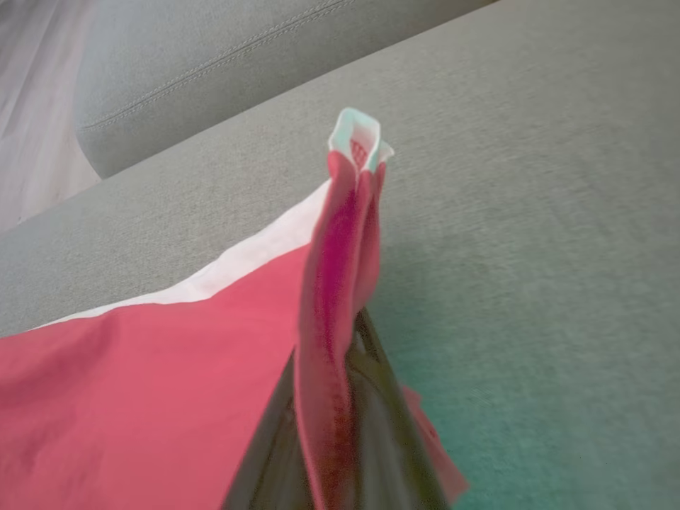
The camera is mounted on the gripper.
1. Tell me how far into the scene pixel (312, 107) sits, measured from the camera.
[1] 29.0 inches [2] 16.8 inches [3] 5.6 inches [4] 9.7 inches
4
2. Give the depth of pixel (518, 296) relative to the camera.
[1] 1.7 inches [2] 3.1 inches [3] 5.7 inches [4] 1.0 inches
3
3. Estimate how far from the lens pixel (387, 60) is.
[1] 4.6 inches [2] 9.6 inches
2
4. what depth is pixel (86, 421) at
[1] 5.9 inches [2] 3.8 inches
1
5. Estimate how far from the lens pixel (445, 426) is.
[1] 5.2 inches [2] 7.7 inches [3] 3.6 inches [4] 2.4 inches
1
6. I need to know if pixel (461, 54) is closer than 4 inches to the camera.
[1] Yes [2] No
2
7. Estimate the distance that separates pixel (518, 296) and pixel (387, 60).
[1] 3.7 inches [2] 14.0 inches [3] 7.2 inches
3
